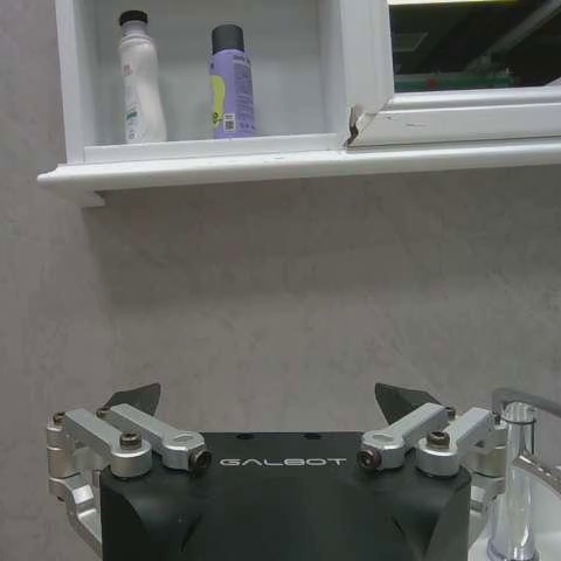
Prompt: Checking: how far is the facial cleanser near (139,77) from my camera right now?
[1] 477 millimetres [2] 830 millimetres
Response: 1

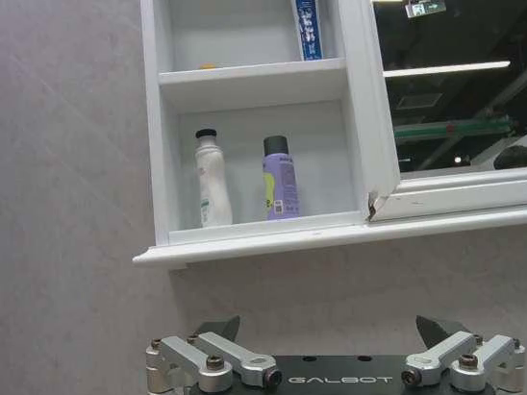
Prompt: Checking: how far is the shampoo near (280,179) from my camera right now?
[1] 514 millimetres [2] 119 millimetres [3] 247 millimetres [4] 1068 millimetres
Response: 1

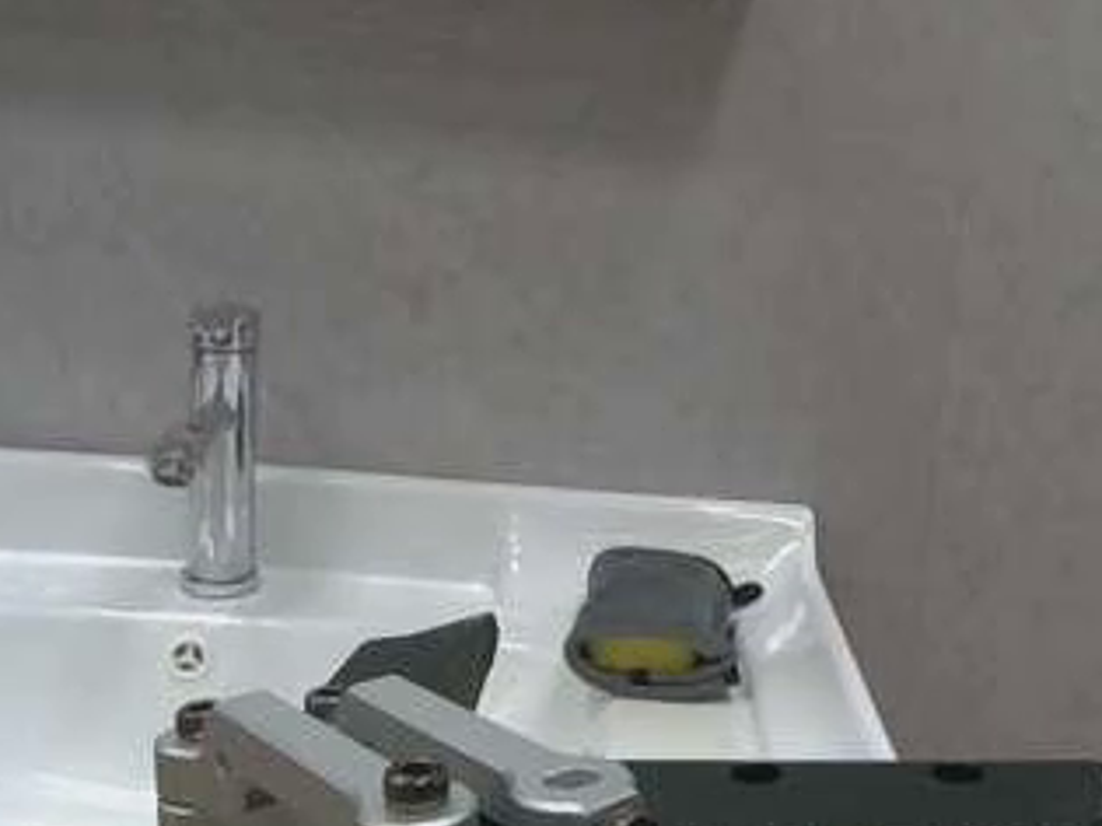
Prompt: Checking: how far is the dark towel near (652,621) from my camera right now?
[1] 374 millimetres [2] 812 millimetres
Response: 2

